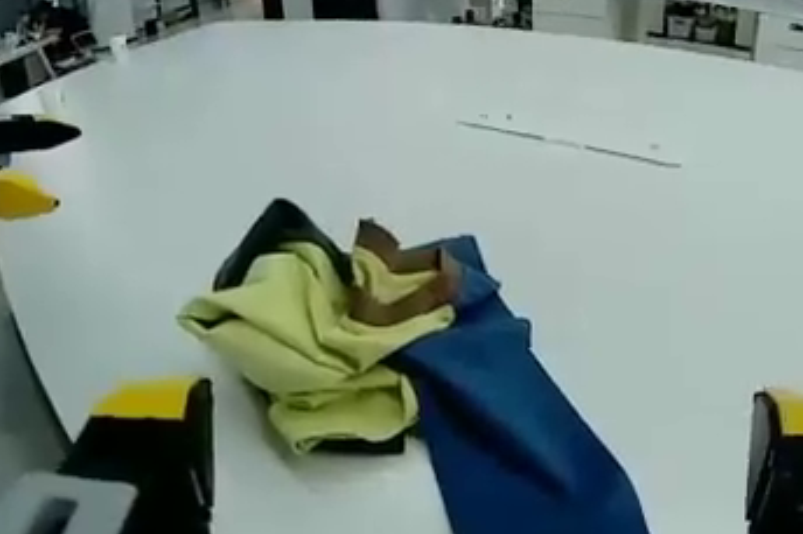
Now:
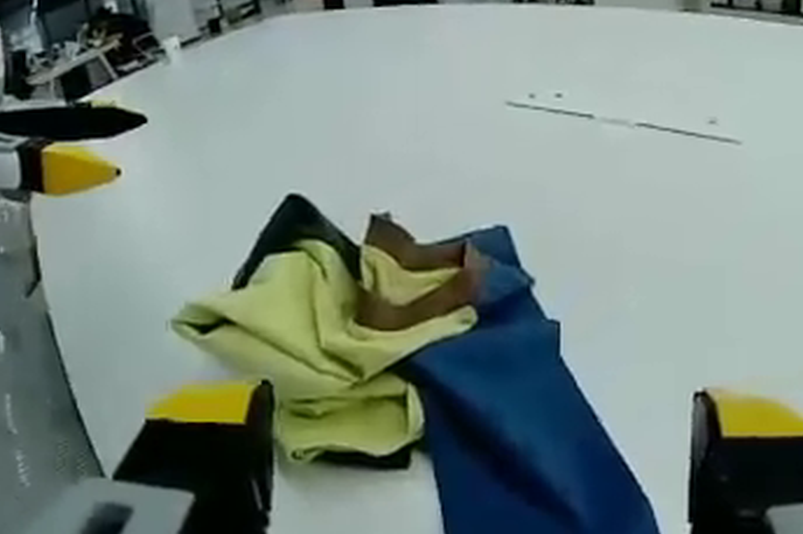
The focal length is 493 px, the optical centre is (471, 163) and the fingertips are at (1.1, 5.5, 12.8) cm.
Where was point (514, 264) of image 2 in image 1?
[482, 270]
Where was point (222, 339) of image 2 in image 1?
[227, 333]
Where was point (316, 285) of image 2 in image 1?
[309, 284]
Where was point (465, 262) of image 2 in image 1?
[442, 266]
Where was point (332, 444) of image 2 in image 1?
[332, 432]
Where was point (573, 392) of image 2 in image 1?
[546, 381]
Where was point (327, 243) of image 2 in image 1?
[317, 245]
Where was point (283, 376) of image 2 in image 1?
[279, 369]
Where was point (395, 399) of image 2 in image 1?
[387, 390]
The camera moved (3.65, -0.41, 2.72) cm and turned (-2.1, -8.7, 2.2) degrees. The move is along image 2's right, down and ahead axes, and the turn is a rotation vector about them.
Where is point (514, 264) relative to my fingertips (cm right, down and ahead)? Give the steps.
Match in image 1: (482, 270)
Lens distortion: small
With the camera's turn undone = (482, 270) rotated by (2.1, 8.7, -2.2) degrees = (561, 251)
Disparity in x = 561 - 514 = 47 px
Pixels from centre = 561 - 471 = 90 px
Depth = (focal length * move right - pixels from centre * move ahead) / disparity = (493 * 3.65 - 90 * 2.72) / 47 = (1799.45 - 244.8) / 47 = 1554.65 / 47 = 33.1 cm
Right of the camera = (x - centre x) * depth / focal length = (514 - 471) * 33.1 / 493 = 2.9 cm
Down from the camera = (y - centre y) * depth / focal length = (264 - 163) * 33.1 / 493 = 6.8 cm
Offset = (right, down, depth) - fingertips = (2.9, 6.8, 33.1) - (1.1, 5.5, 12.8) = (1.8, 1.3, 20.3) cm
If I closed now, would that point be between the fingertips? no
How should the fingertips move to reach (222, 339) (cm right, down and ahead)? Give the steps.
Match in image 1: (227, 333)
Lens distortion: large, but it has little effect on this depth
With the camera's turn undone = (227, 333) rotated by (2.1, 8.7, -2.2) degrees = (322, 311)
Disparity in x = 322 - 222 = 100 px
Pixels from centre = 322 - 471 = -149 px
Depth = (focal length * move right - pixels from centre * move ahead) / disparity = (493 * 3.65 - (-149) * 2.72) / 100 = (1799.45 - (-405.28)) / 100 = 2204.73 / 100 = 22.0 cm
Right of the camera: about -12.8 cm
Down from the camera: about 9.1 cm
Offset = (right, down, depth) - fingertips = (-12.8, 9.1, 22.0) - (1.1, 5.5, 12.8) = (-13.9, 3.6, 9.2) cm
If I closed now, would that point be between the fingertips? no
